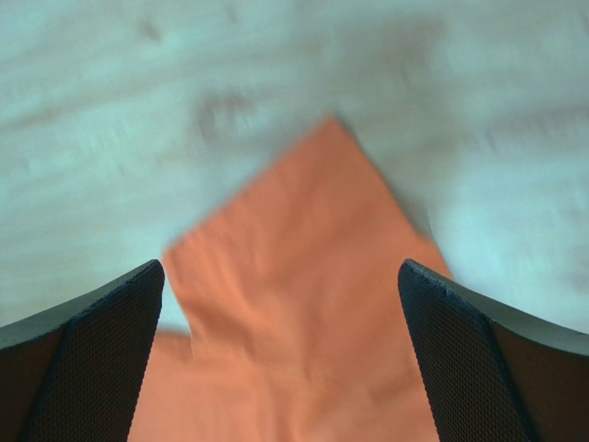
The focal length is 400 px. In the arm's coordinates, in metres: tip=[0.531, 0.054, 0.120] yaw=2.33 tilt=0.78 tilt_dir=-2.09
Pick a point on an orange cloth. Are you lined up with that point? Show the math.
Orange cloth: at (291, 370)
Where the gripper would land if lowered vertically: (329, 225)
Offset right in the picture: about -0.026 m
Offset up in the picture: about -0.102 m
Picture right, in the arm's axes = (cos(yaw), sin(yaw)) = (cos(2.33), sin(2.33)) = (-0.688, 0.725)
Picture up, in the arm's axes = (-sin(yaw), cos(yaw)) = (-0.725, -0.688)
Move = offset right * picture right + offset up * picture up = -0.026 * (-0.688, 0.725) + (-0.102) * (-0.725, -0.688) = (0.092, 0.051) m
New position = tip + move = (0.531, 0.054) + (0.092, 0.051) = (0.623, 0.105) m
Distance to move = sqrt(0.092^2 + 0.051^2) = 0.105 m
Lined up (within 0.02 m)? 0.105 >= 0.02, so no
